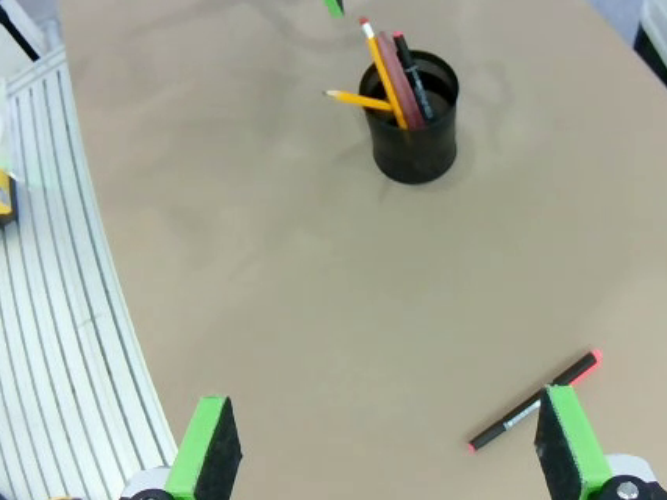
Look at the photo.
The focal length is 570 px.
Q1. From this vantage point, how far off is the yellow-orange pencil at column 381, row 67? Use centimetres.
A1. approximately 46.0 cm

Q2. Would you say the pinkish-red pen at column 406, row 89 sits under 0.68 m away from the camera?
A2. yes

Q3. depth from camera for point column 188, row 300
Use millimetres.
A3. approximately 528 mm

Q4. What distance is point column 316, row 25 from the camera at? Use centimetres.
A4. approximately 62.1 cm

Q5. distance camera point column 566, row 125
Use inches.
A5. approximately 20.5 in

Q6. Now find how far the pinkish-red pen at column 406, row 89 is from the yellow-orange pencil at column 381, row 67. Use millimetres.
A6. approximately 29 mm

